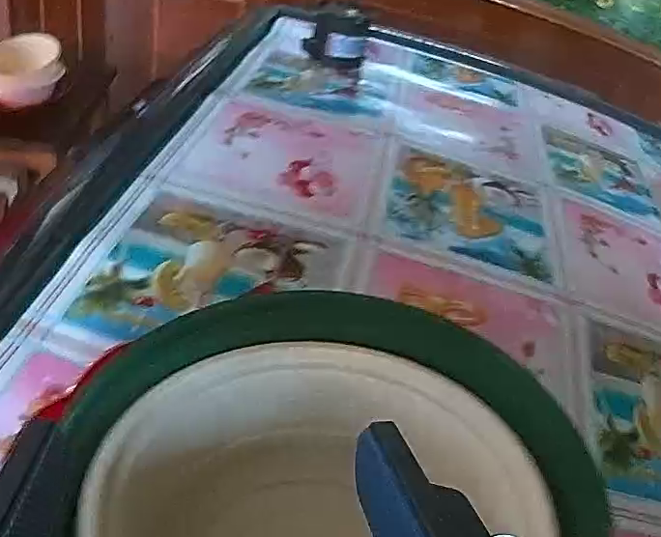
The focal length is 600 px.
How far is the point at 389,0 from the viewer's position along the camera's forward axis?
1226mm

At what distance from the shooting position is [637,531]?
0.25m

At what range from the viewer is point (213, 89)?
0.49 metres

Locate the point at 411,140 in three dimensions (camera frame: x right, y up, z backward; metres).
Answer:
(0.070, 0.106, -0.489)

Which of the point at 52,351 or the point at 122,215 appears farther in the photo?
the point at 122,215

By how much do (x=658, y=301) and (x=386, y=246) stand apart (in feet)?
0.71

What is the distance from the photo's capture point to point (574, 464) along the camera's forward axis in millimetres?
179

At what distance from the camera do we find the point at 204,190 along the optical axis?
14.76 inches

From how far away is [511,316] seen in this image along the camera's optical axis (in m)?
0.35

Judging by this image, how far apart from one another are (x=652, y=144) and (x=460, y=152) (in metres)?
0.33

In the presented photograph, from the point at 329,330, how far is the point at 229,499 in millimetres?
65

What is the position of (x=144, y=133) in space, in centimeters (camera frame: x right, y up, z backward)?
(-13.3, 9.9, -41.1)

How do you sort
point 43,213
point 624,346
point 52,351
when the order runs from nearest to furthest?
point 52,351, point 43,213, point 624,346

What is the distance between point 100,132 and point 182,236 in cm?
14.0

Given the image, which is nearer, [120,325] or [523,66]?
[120,325]

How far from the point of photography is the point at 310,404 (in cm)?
19.0

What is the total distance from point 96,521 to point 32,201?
259 millimetres

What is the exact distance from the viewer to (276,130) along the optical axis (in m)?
0.45

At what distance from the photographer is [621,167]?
561mm

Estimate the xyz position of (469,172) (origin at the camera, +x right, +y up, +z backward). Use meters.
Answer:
(0.113, 0.077, -0.468)

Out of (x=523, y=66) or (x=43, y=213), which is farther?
(x=523, y=66)

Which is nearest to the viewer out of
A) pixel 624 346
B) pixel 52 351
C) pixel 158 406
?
pixel 158 406

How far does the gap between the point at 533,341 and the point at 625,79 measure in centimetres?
116.8
